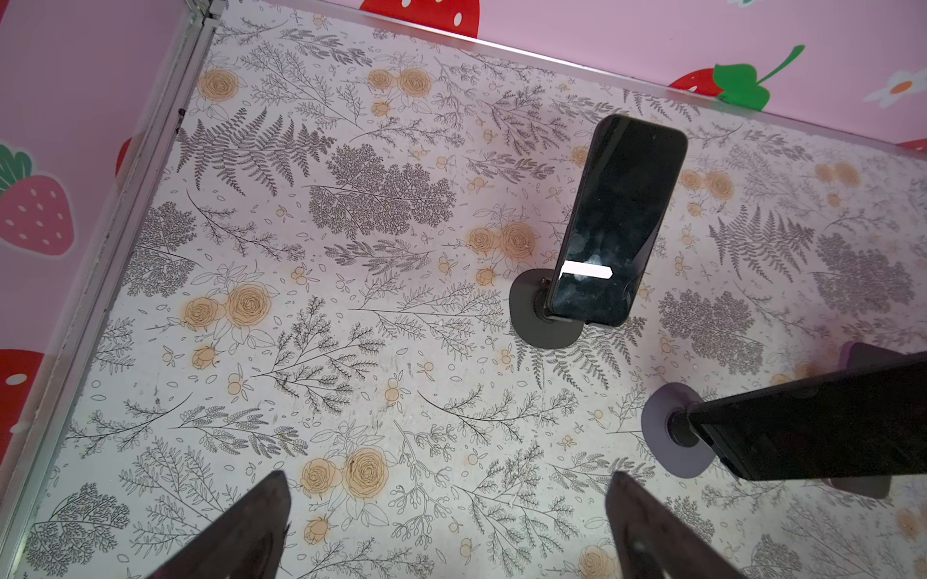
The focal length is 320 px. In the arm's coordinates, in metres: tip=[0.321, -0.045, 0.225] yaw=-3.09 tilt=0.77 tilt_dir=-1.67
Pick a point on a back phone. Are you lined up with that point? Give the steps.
Back phone: pixel (619, 221)
Going straight down, the gripper lands at: (420, 428)
Offset right in the picture ≈ 0.144 m
Offset up in the picture ≈ 0.146 m
Picture right, in the arm's axes = (cos(yaw), sin(yaw)) = (cos(-3.09), sin(-3.09)) = (-0.999, -0.052)
Picture up, in the arm's axes = (-sin(yaw), cos(yaw)) = (0.052, -0.999)
Move = offset right × picture right + offset up × picture up = 0.144 × (-0.999, -0.052) + 0.146 × (0.052, -0.999) = (-0.136, -0.153) m
New position = tip + move = (0.321, -0.045) + (-0.136, -0.153) = (0.185, -0.198) m
Distance to move = √((-0.136)² + (-0.153)²) = 0.205 m
Lined up (within 0.02 m)? 0.205 ≥ 0.02, so no
